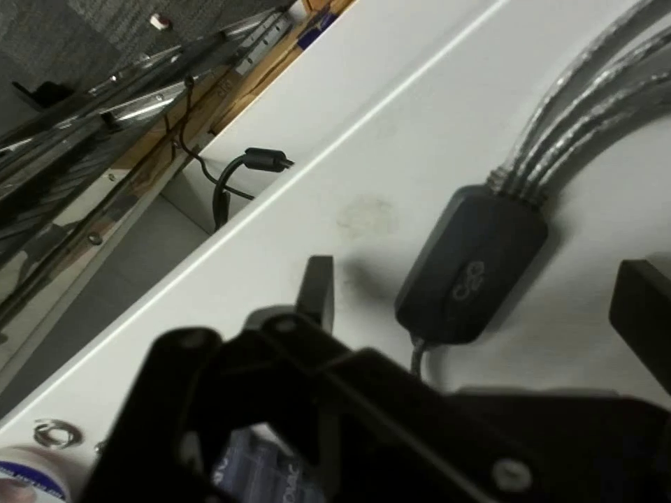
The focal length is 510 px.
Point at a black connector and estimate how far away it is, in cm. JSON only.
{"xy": [491, 231], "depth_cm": 14.4}
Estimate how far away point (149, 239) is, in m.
0.437
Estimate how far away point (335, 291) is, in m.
0.167
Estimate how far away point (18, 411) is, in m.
0.203
